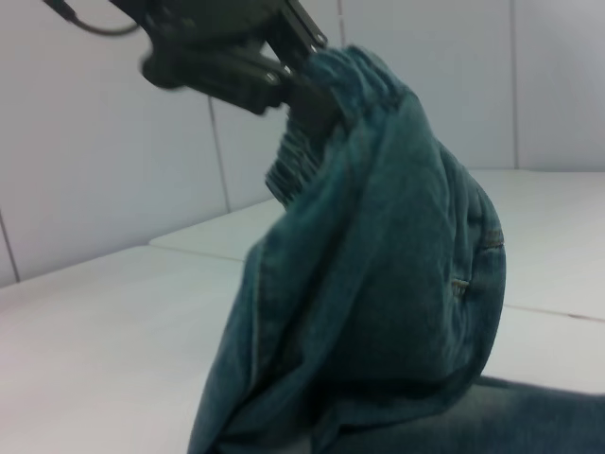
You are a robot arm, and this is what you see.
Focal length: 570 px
Prompt: i need the depth for pixel <26, 196>
Use cm.
Response: 82.5 centimetres.

Prompt: Is pixel <181, 95> nearer to the camera than pixel <77, 404>, or the other way round?
Response: Pixel <77, 404>.

Prompt: Pixel <172, 399> and pixel <52, 193>: which of them is farther from the lens?
Response: Pixel <52, 193>.

Prompt: Need the farther of pixel <78, 207> and pixel <519, 267> from the camera.
Response: Pixel <78, 207>.

Prompt: Calculate the distance from pixel <52, 193> to pixel <77, 404>. Use cm.
Response: 47.6 centimetres.

Prompt: what is distance between pixel <181, 95> and pixel <519, 267>
Use cm.
Response: 63.1 centimetres.

Prompt: So how far is pixel <172, 399> from pixel <26, 196> (cm)?
Response: 51.5 centimetres.

